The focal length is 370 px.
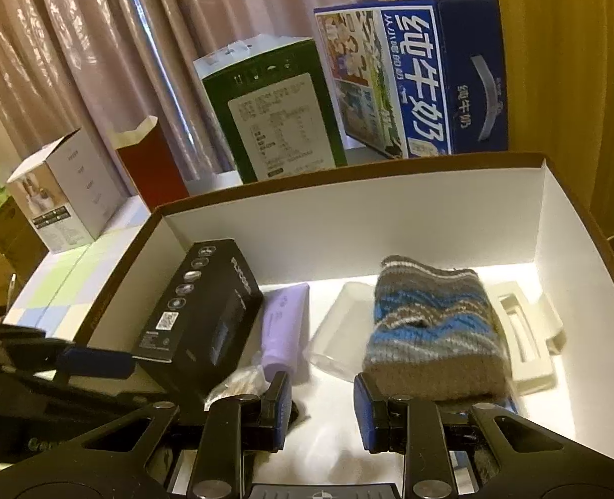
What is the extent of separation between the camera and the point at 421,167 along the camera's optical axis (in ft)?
0.878

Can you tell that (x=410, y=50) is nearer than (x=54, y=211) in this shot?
Yes

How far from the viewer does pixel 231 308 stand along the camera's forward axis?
31.2 cm

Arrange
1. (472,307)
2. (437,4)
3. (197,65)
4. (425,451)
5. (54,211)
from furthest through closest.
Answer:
(54,211), (197,65), (437,4), (472,307), (425,451)

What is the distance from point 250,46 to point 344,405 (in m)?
0.439

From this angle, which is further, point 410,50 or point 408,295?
point 410,50

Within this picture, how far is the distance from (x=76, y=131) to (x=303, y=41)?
1.542 feet

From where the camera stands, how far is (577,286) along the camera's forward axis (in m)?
0.200

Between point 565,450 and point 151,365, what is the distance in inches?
10.20

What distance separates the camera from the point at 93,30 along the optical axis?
44.83 inches

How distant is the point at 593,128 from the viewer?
0.471 m

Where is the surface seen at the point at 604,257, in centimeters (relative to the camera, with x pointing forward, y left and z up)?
(16.1, -16.4, 0.1)

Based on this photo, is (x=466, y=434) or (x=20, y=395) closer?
(x=466, y=434)

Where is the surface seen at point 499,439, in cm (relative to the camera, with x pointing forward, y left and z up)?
(6.4, -4.1, -3.9)

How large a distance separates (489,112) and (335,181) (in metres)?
0.203

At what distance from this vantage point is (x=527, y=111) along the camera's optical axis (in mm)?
480

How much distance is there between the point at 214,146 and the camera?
4.757 feet

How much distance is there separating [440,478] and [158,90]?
1.533m

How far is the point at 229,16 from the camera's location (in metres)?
1.142

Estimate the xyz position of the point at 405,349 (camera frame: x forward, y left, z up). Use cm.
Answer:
(22.0, -6.1, -6.1)

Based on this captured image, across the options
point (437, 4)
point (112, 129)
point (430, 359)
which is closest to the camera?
point (430, 359)

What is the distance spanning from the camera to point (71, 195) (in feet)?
1.815

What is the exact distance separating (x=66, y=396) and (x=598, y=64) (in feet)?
2.329
